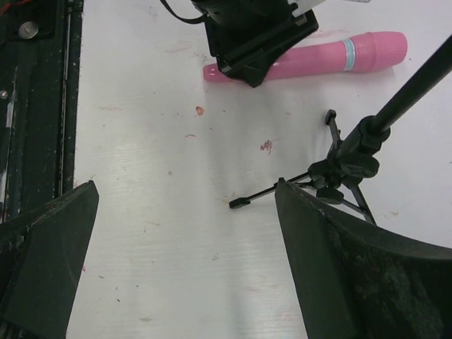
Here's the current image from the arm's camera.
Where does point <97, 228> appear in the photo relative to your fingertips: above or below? Point <97, 228> appears below the fingertips in the photo.
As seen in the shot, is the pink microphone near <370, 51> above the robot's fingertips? Yes.
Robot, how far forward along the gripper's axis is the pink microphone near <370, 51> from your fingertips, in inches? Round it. Estimated 9 inches.
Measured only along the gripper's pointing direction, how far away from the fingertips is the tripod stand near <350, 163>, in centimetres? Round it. 4 centimetres or so.
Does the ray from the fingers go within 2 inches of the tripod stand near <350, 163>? No
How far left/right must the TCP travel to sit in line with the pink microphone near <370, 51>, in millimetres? For the pink microphone near <370, 51>: 205 millimetres right.
